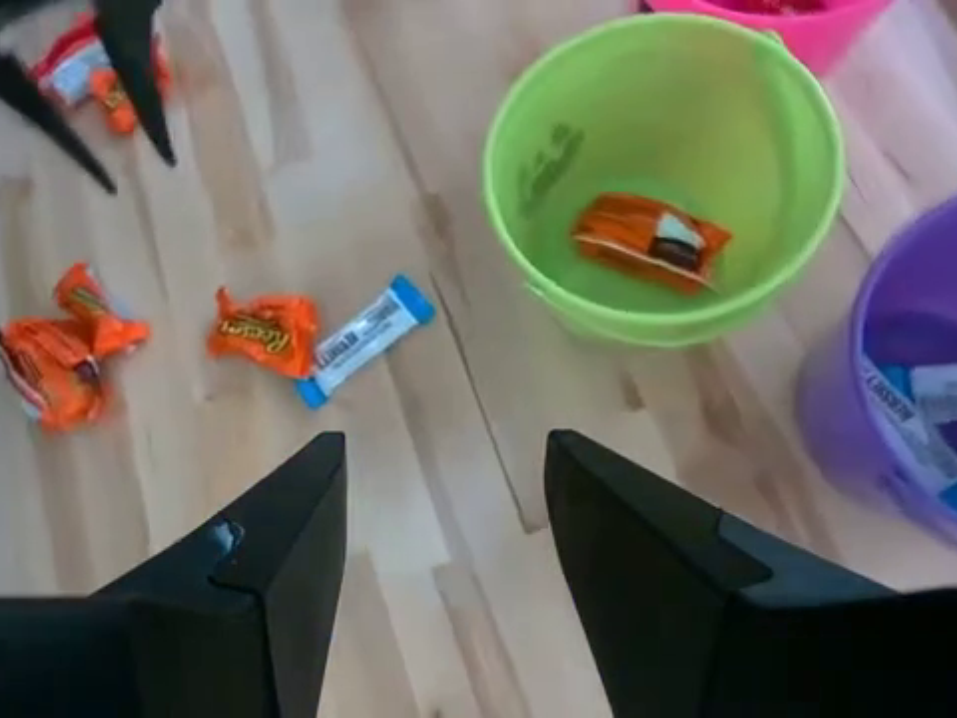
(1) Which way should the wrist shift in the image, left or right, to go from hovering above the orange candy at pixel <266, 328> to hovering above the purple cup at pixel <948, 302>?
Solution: right
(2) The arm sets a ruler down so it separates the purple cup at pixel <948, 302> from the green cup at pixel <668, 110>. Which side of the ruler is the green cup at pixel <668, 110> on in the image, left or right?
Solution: left
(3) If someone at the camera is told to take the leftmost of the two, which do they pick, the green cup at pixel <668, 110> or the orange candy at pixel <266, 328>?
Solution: the orange candy
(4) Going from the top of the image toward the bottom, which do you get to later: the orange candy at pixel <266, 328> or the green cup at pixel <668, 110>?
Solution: the orange candy
